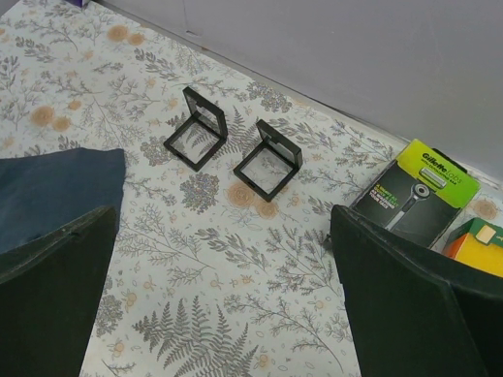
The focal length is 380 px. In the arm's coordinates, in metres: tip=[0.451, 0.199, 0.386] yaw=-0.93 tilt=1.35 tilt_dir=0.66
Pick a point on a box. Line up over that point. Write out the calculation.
Box: at (424, 189)
Spot straight below the gripper: (246, 314)
Offset right in the image ~ 0.213 m
Offset up in the image ~ 0.127 m
Image right, in the arm's axes = (cos(yaw), sin(yaw)) = (cos(-0.93), sin(-0.93)) = (0.598, -0.802)
Image up, in the arm's axes = (-sin(yaw), cos(yaw)) = (0.802, 0.598)
Move = offset right * image right + offset up * image up = 0.213 * (0.598, -0.802) + 0.127 * (0.802, 0.598) = (0.229, -0.095) m
Goal = tip + move = (0.451, 0.199) + (0.229, -0.095) = (0.680, 0.104) m
Length of the move = sqrt(0.229**2 + (-0.095)**2) = 0.248 m
Lined up to begin with (within 0.02 m)? 0.248 >= 0.02, so no
